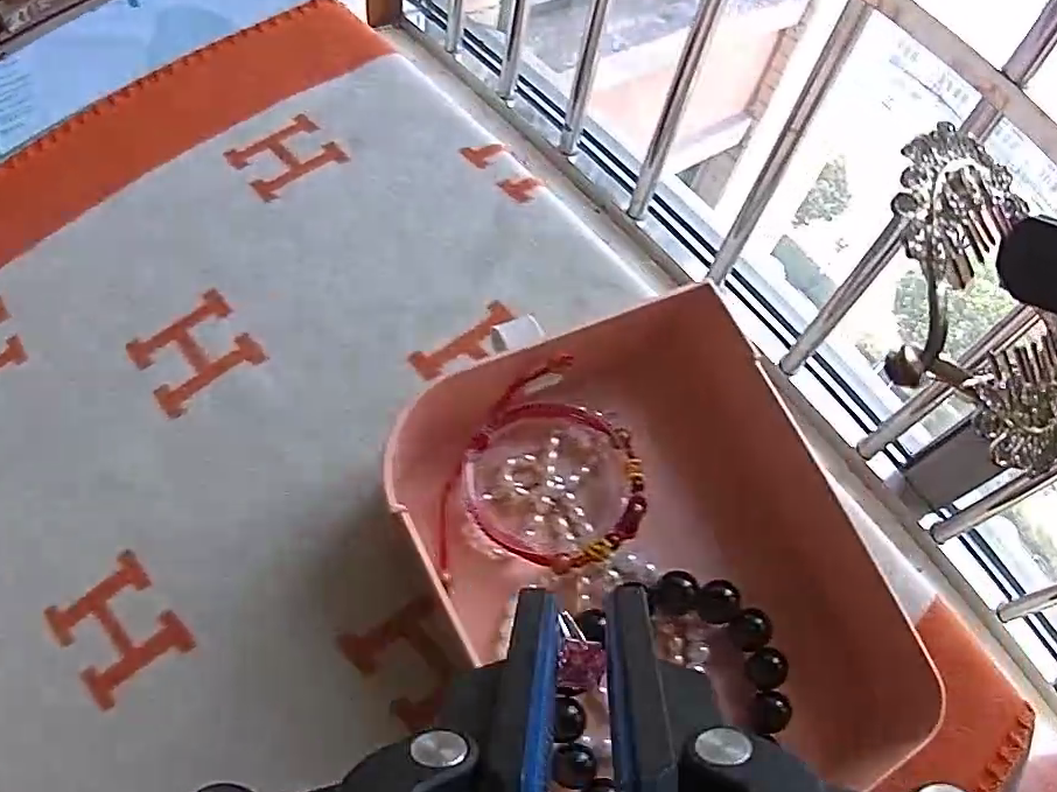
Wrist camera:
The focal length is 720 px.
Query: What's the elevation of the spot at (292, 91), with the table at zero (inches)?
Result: Around 0.0 in.
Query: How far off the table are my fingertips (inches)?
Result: Around 5.0 in.
